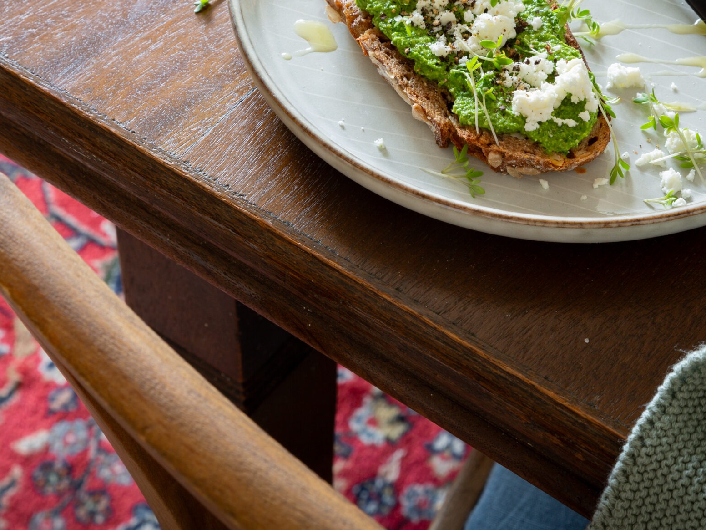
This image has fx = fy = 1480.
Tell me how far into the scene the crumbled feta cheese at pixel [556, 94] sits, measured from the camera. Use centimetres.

From where the picture was taken, the crumbled feta cheese at pixel [556, 94] is about 49.8 cm away.

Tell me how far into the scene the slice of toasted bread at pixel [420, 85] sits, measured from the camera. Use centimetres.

From where the picture was taken, the slice of toasted bread at pixel [420, 85] is about 51.9 cm away.

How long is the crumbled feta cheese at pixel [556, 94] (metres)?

Tip to tip, the crumbled feta cheese at pixel [556, 94] measures about 0.026 m.

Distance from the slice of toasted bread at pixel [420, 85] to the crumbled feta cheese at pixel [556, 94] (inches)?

Measured in 3D, the distance from the crumbled feta cheese at pixel [556, 94] to the slice of toasted bread at pixel [420, 85] is 1.9 in.

